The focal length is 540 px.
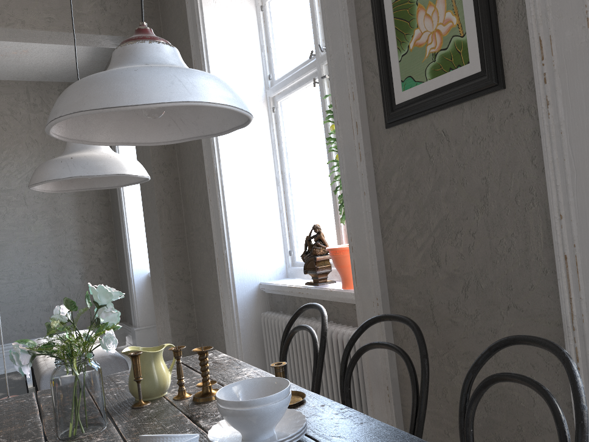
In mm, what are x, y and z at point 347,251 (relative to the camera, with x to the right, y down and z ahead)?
(251, 143, 2512)

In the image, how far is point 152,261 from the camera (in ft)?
14.3

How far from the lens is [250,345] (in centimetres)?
338

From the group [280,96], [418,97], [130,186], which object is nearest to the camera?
[418,97]

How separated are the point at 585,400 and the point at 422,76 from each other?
1.06 m

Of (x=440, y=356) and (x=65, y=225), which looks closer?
(x=440, y=356)

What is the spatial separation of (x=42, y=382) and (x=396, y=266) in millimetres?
2841

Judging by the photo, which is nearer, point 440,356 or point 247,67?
point 440,356

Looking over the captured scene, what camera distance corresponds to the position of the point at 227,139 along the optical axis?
134 inches

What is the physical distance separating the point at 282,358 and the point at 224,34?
2.14 meters

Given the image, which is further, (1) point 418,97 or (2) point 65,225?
(2) point 65,225

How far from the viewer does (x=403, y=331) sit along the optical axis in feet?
6.31

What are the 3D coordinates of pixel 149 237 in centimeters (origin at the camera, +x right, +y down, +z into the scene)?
(-116, 13, 438)

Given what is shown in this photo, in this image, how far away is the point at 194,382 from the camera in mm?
1925

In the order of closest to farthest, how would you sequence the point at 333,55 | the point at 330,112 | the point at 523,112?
the point at 523,112
the point at 333,55
the point at 330,112

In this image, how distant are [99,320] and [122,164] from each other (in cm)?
49

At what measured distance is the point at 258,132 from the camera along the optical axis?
350cm

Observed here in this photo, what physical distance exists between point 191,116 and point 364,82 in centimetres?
96

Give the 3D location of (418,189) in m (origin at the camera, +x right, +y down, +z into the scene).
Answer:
(0.41, -0.11, 1.78)

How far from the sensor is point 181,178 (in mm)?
4134

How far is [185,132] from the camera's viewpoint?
1225 millimetres

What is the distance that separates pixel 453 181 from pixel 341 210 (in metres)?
1.04

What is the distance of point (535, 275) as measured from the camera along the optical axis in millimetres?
1403
